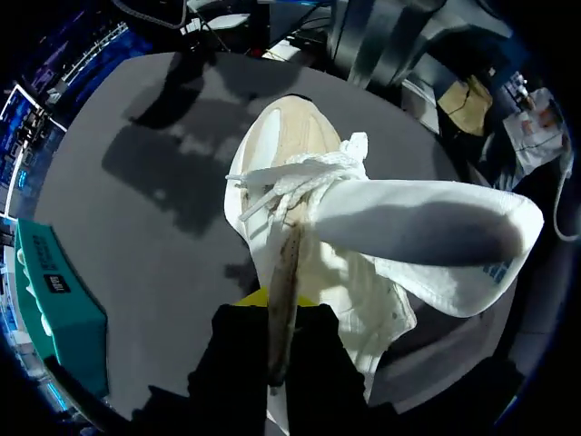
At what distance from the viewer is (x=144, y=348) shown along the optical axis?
19.3 centimetres

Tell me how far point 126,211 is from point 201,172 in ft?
0.492

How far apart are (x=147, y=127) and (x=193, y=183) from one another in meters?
0.183

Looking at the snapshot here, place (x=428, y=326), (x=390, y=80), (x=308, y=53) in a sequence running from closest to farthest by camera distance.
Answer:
1. (x=428, y=326)
2. (x=390, y=80)
3. (x=308, y=53)

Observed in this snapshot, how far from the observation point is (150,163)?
25.4 centimetres

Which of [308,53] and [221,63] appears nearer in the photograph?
[221,63]

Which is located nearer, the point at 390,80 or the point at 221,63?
the point at 221,63

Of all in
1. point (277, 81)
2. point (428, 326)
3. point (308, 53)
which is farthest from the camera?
point (308, 53)

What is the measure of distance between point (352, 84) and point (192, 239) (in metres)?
0.398

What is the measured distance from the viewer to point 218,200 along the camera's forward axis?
0.804ft

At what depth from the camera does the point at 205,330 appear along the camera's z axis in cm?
21.0

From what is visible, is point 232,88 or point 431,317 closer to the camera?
point 431,317

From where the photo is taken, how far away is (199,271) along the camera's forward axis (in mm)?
226

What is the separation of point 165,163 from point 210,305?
22.4 cm

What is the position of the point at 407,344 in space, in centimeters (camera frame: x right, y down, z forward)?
(19.2, 19.9, 20.6)

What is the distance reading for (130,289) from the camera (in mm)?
212

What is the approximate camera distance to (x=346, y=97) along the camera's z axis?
291mm

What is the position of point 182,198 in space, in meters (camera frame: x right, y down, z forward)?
(-0.145, -0.027, 0.244)

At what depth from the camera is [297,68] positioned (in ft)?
1.004

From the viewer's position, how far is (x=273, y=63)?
1.014 feet

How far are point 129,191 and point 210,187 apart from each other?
0.520 feet

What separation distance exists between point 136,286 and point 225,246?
16.7 cm

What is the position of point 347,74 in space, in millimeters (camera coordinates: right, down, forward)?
(225, -513, 524)
